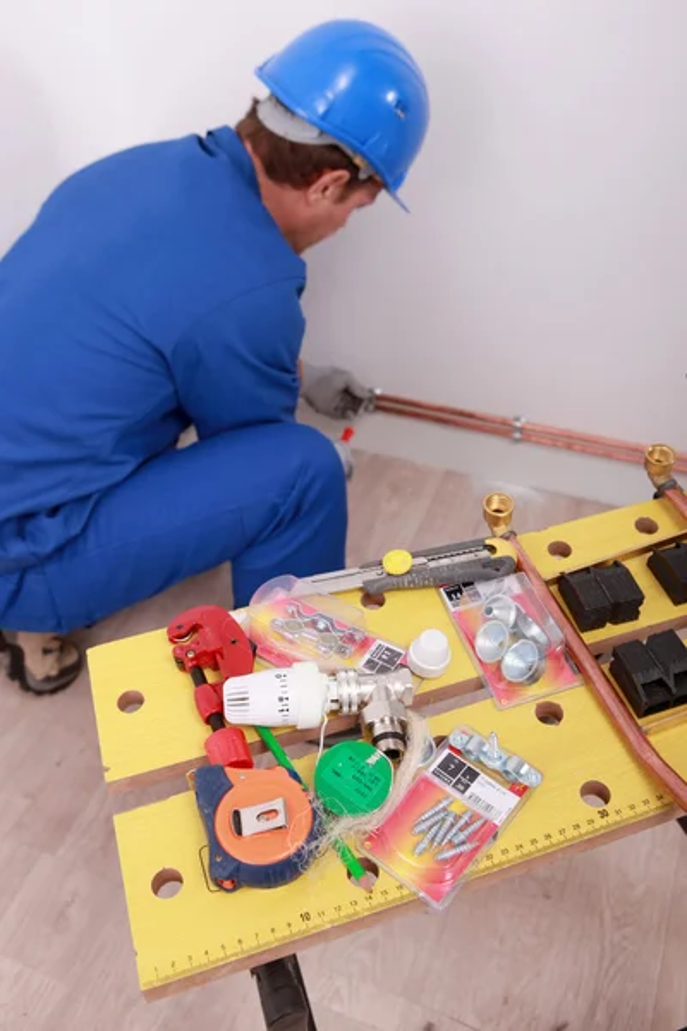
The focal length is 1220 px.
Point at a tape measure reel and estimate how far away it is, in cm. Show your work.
Pixel: (256, 825)
Edges: (215, 767), (291, 880)
Size in the image = √((291 − 215)² + (880 − 767)²) = 136 px
Physical size ≈ 8.0 cm
Distance from the camera = focal length × physical size ÷ size in the image = 1220 × 8.0 ÷ 136 = 71.8 cm
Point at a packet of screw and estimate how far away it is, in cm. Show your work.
Pixel: (452, 815)
Edges: (397, 878), (505, 751)
Size in the image = √((505 − 397)² + (878 − 751)²) = 167 px
Physical size ≈ 10.1 cm
Distance from the camera = focal length × physical size ÷ size in the image = 1220 × 10.1 ÷ 167 = 73.8 cm
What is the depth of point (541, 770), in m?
0.761
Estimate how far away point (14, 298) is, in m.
1.010
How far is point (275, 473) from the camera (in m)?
1.098
